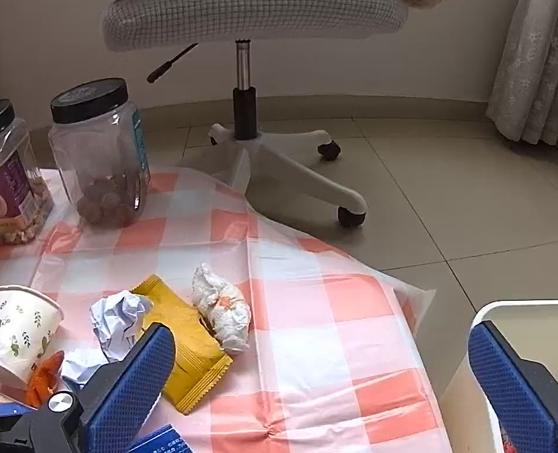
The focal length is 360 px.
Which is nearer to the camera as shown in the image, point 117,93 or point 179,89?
point 117,93

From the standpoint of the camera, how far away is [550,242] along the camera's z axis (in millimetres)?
750

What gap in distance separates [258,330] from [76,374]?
154 millimetres

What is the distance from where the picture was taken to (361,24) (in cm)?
44.8

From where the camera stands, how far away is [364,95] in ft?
4.136

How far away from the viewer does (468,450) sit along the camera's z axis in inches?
9.37

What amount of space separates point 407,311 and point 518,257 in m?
0.535

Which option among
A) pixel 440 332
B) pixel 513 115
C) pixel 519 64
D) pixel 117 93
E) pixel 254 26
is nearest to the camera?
pixel 117 93

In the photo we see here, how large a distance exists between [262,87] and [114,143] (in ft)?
3.121

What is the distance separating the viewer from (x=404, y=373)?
0.260 m

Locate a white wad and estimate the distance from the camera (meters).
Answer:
(221,303), 0.290 meters

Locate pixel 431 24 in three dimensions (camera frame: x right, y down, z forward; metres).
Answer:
(0.536, -0.748, 1.087)

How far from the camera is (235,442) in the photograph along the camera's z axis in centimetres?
22.1

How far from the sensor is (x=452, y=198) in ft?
2.941

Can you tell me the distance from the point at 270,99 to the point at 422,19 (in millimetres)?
635

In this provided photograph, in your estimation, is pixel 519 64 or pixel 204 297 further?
pixel 519 64

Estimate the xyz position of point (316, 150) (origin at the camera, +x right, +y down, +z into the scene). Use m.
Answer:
(0.110, -0.225, 1.054)

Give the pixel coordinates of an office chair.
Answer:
(259, 14)

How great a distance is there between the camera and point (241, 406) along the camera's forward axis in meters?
0.243
